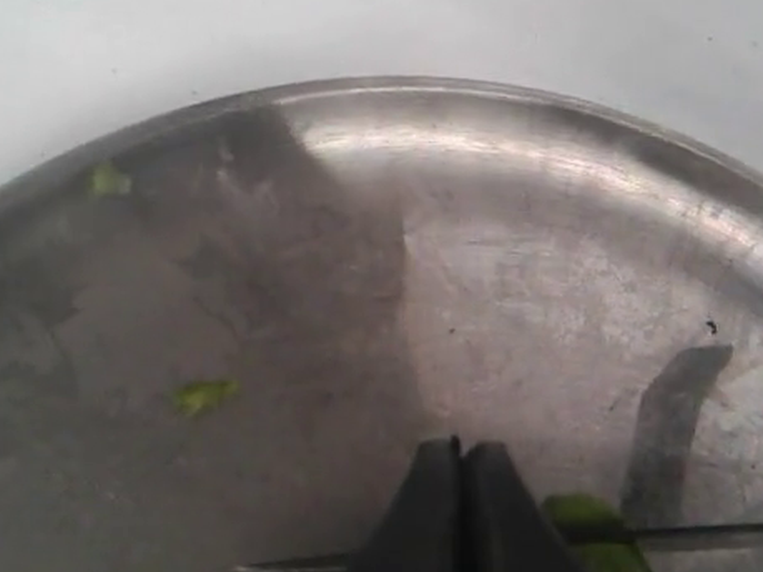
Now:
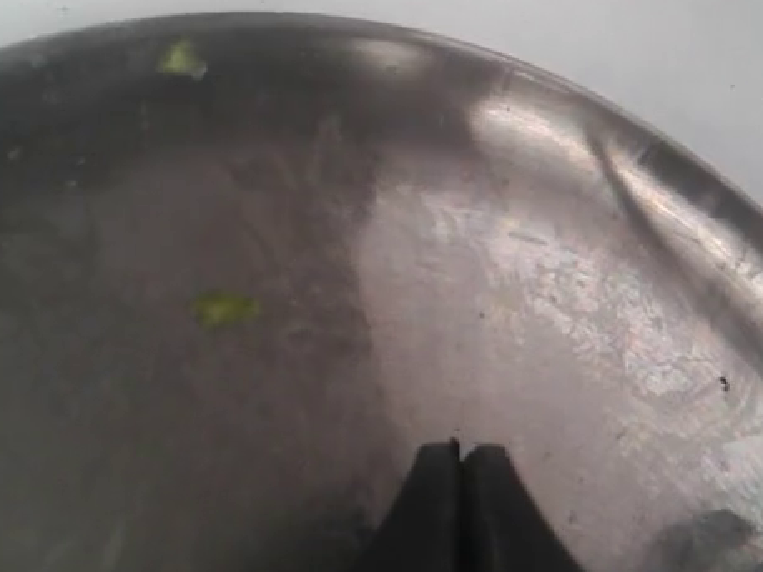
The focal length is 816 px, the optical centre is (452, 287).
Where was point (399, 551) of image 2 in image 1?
on the gripper
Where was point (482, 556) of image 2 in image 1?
on the gripper
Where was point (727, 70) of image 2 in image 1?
out of view
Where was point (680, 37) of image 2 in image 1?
out of view
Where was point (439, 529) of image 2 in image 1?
on the gripper
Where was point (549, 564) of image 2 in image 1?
on the gripper
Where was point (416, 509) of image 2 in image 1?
on the gripper
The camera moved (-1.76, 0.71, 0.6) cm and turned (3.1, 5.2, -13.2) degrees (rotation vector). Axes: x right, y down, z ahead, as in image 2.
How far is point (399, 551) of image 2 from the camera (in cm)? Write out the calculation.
Match in image 1: it moves with the camera, so can't triangulate
Depth by eye ≈ 8.6 cm
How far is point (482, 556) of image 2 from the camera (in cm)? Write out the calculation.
Match in image 1: it moves with the camera, so can't triangulate
Depth by eye ≈ 8.6 cm
